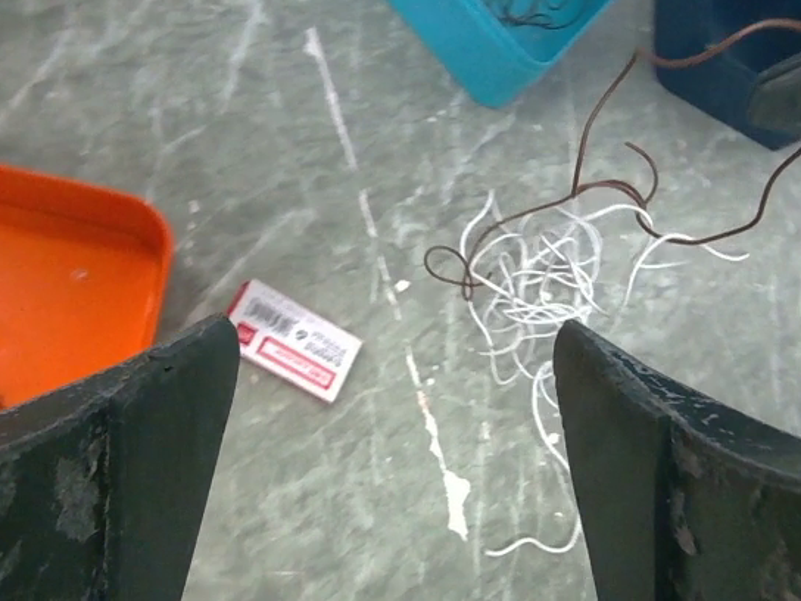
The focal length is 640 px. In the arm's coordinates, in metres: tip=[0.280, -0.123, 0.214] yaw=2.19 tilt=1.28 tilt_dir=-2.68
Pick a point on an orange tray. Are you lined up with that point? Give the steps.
Orange tray: pixel (46, 248)
Spot straight below the gripper: (211, 408)
Offset right in the image ≈ -0.086 m
Offset up in the image ≈ 0.069 m
Image right, in the arm's axes = (cos(yaw), sin(yaw)) = (cos(2.19), sin(2.19)) = (-0.580, 0.814)
Image up, in the arm's axes = (-sin(yaw), cos(yaw)) = (-0.814, -0.580)
Move = offset right * image right + offset up * image up = -0.086 * (-0.580, 0.814) + 0.069 * (-0.814, -0.580) = (-0.006, -0.110) m
New position = tip + move = (0.280, -0.123) + (-0.006, -0.110) = (0.274, -0.233) m
Length of the move = sqrt((-0.006)^2 + (-0.110)^2) = 0.110 m
Lined up (within 0.02 m)? 0.110 >= 0.02, so no
